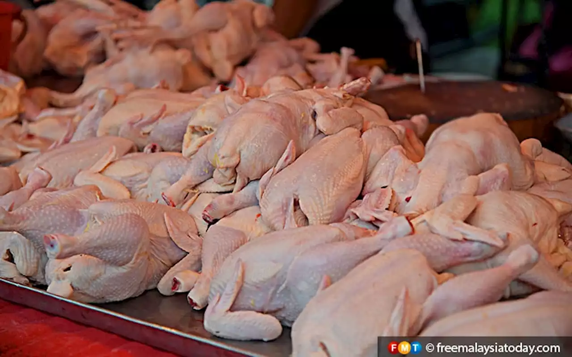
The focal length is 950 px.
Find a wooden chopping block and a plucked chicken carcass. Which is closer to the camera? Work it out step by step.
Wooden chopping block: at (472, 101), depth ≈ 235.8 cm
Plucked chicken carcass: at (396, 301), depth ≈ 118.4 cm
Compare the depths: 118.4 < 235.8
Answer: plucked chicken carcass
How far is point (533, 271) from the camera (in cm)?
125.9
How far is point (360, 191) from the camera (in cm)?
145.9
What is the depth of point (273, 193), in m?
1.41
